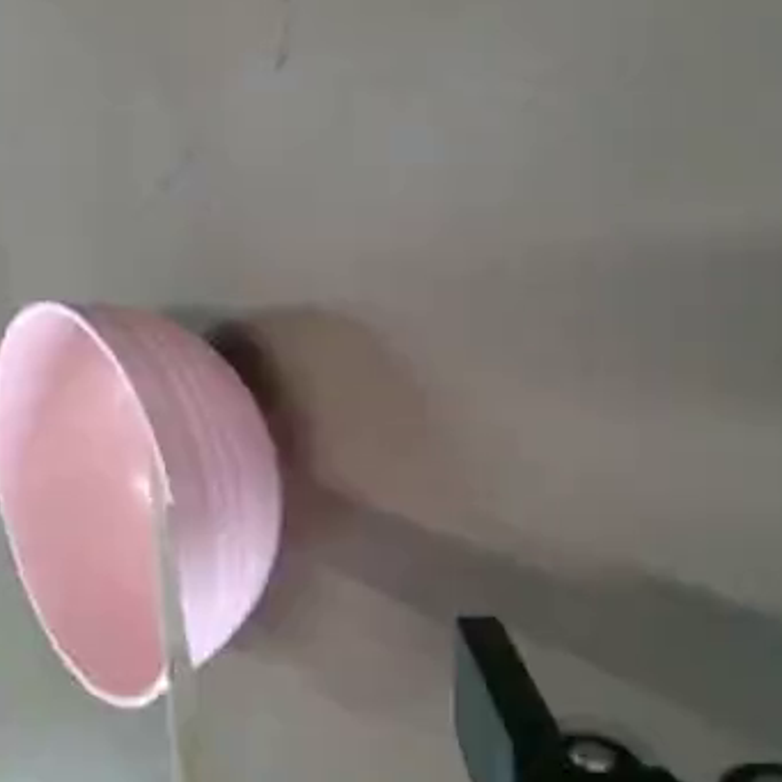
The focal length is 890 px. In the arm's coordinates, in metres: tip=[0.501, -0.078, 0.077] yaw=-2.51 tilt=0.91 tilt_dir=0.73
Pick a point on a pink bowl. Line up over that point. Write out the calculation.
Pink bowl: at (170, 446)
Going straight down, the gripper lands at: (512, 510)
Gap right in the image ≈ -0.060 m
Gap up in the image ≈ 0.011 m
Image right, in the arm's axes = (cos(yaw), sin(yaw)) = (cos(-2.51), sin(-2.51)) = (-0.807, -0.590)
Image up, in the arm's axes = (-sin(yaw), cos(yaw)) = (0.590, -0.807)
Move = gap right · image right + gap up · image up = -0.060 · (-0.807, -0.590) + 0.011 · (0.590, -0.807) = (0.055, 0.027) m
Goal = tip + move = (0.501, -0.078) + (0.055, 0.027) = (0.556, -0.051) m
Length of the move = √(0.055² + 0.027²) = 0.061 m
Already lined up (within 0.02 m)? 0.061 ≥ 0.02, so no
